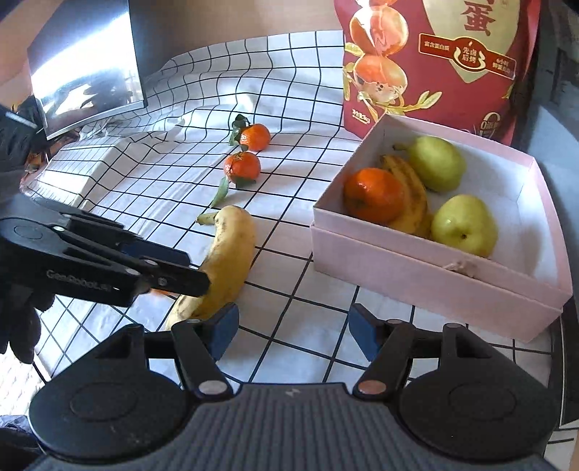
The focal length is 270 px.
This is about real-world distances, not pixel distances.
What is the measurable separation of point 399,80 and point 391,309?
10.32 inches

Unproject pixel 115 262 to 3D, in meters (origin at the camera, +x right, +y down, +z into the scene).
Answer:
(-0.095, 0.010, 0.123)

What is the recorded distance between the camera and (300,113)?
408mm

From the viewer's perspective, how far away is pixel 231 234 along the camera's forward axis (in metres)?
0.221

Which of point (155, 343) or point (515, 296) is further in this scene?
point (515, 296)

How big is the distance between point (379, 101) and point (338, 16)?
13.9 cm

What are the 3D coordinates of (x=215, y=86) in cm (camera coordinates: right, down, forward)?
(-14.5, -29.2, 43.2)

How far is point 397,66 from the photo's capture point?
0.257 m

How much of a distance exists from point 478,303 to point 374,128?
7.79 inches

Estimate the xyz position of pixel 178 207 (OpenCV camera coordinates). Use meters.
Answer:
(-0.143, -0.044, 0.316)

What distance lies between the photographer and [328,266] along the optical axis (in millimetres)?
214

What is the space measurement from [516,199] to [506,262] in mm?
113

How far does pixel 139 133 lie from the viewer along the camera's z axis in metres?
0.460

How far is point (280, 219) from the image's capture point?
277mm

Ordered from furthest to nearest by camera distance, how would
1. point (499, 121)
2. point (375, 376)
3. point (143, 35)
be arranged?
point (143, 35) → point (499, 121) → point (375, 376)

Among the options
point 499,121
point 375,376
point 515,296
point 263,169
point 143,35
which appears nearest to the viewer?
point 375,376

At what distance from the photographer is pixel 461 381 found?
5.2 cm

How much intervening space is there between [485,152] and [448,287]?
0.634 feet

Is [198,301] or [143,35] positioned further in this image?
[143,35]

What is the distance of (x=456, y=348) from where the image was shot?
0.067 m

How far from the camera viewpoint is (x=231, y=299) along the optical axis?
20.4cm

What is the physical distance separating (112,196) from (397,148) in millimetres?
430

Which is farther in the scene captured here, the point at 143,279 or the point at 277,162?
the point at 277,162
